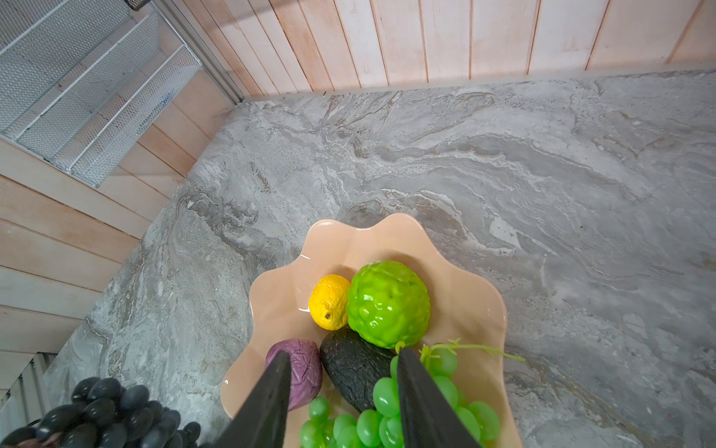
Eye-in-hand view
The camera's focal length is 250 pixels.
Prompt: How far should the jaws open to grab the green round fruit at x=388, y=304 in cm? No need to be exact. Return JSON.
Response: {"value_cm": 7}

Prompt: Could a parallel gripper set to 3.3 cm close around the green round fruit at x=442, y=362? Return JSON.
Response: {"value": true}

